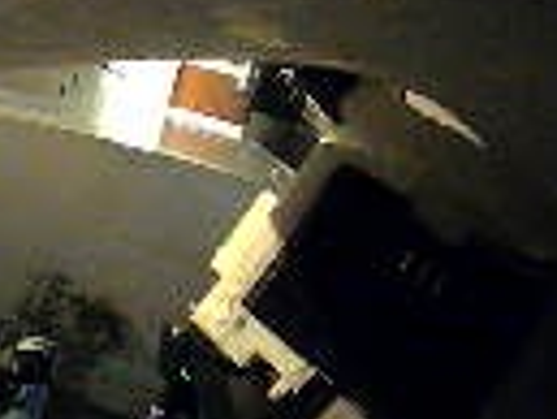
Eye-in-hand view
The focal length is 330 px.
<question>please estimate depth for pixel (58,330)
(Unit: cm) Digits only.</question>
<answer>171.4</answer>
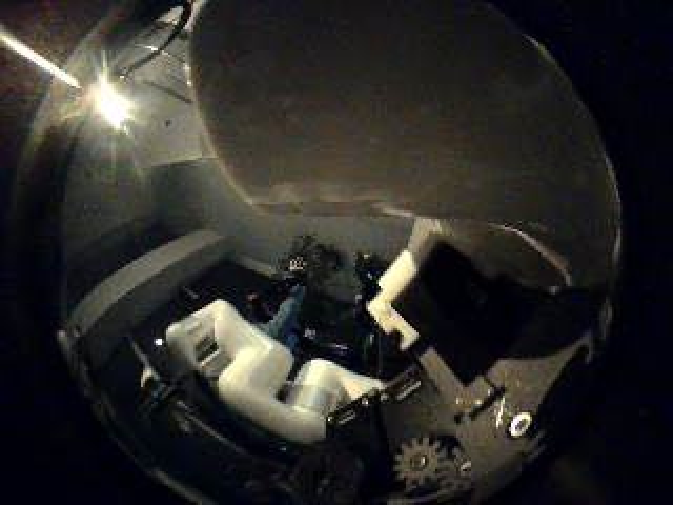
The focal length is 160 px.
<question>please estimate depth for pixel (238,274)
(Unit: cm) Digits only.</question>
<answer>260.3</answer>
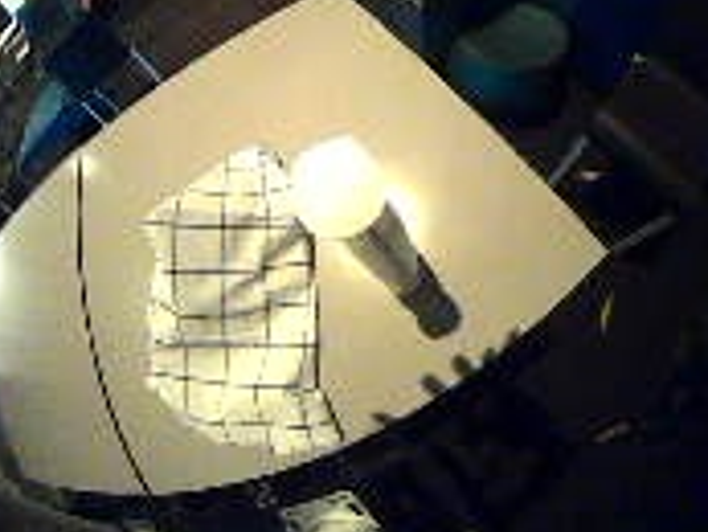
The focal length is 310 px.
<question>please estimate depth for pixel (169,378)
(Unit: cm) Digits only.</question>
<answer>41.5</answer>
